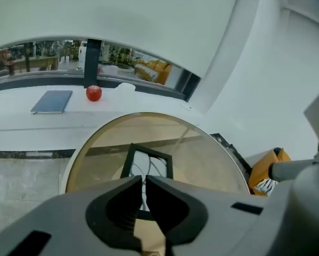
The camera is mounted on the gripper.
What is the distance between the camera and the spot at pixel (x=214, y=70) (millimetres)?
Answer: Roughly 768 mm from the viewpoint.
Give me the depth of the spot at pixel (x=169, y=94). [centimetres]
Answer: 91.3 cm from the camera.
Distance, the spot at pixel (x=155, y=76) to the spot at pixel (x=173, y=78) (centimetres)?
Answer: About 121.8 cm, straight-line.
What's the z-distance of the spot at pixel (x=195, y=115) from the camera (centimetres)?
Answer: The depth is 83.5 cm.
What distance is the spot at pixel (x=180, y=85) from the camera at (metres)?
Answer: That's 1.067 m.
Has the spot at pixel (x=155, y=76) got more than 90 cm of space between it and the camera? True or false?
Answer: True
